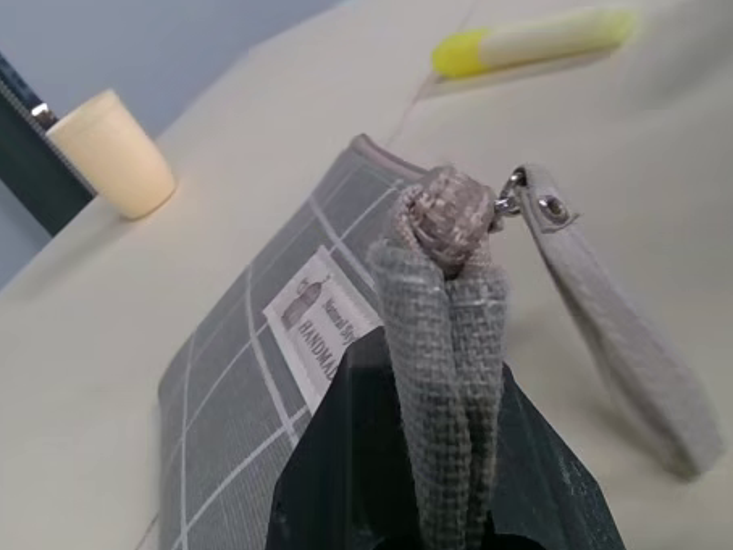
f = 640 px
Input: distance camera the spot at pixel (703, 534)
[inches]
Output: 4.5 inches
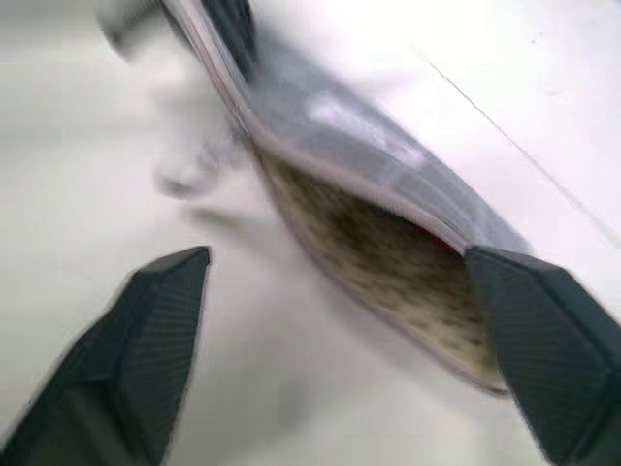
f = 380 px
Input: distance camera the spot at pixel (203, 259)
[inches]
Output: 3.9 inches
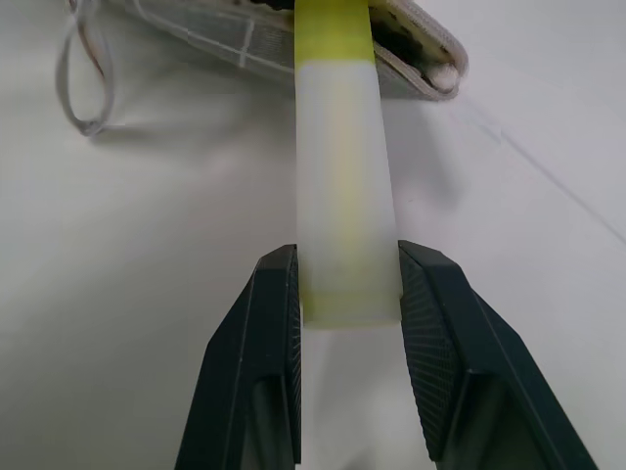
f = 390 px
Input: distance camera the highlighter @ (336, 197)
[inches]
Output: 3.5 inches
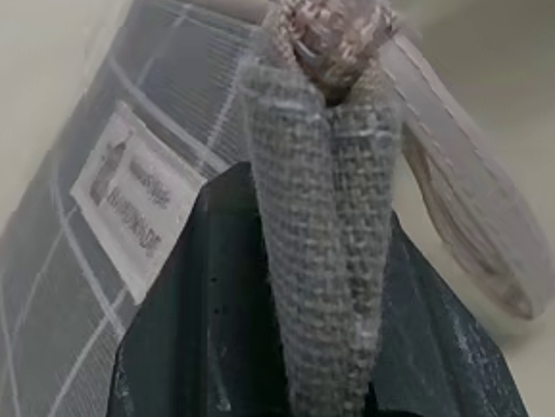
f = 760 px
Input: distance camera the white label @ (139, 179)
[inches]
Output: 6.3 inches
